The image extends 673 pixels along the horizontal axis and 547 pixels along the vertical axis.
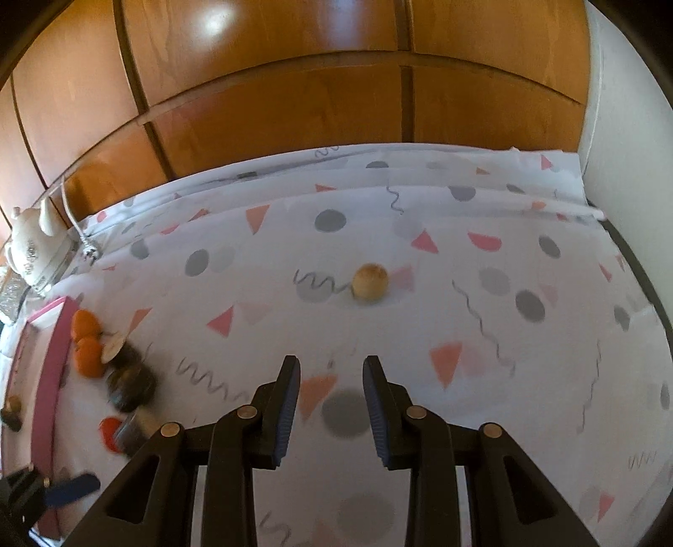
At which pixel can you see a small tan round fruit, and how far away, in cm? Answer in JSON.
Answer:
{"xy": [370, 282], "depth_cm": 17.9}

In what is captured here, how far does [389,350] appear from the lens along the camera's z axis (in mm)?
162

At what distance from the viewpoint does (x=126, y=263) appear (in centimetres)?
25.0

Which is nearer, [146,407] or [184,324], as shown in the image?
[146,407]

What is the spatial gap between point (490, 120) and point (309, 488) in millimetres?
482

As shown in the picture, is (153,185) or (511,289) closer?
(511,289)

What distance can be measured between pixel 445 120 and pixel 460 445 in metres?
0.397

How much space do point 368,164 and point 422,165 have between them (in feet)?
0.240

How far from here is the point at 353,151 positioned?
317mm

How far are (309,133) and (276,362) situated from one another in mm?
313

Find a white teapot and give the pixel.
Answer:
(30, 248)

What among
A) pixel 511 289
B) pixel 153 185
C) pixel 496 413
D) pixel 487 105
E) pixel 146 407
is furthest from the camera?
pixel 153 185

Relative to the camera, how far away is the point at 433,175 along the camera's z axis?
279mm

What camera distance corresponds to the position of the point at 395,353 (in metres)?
0.160

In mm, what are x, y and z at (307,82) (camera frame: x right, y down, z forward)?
(-30, -280, 257)

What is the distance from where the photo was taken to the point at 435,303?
0.590 feet

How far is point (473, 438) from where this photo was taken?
67 millimetres

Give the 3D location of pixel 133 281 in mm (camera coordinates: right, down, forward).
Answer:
(-227, -14, 236)

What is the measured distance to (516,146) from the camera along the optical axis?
296mm
